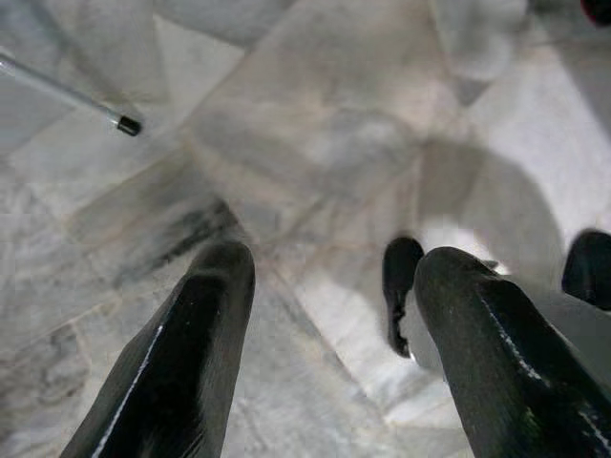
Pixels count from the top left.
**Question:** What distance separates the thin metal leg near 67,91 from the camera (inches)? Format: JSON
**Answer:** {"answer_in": 23.7}

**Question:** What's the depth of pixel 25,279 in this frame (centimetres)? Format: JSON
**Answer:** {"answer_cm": 71.1}

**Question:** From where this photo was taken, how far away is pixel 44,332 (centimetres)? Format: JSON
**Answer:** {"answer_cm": 71.4}

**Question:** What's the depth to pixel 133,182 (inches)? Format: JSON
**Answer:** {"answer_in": 26.8}

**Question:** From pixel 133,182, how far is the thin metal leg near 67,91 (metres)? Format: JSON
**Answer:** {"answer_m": 0.169}

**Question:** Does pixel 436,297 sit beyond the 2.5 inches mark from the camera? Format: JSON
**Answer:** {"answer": true}

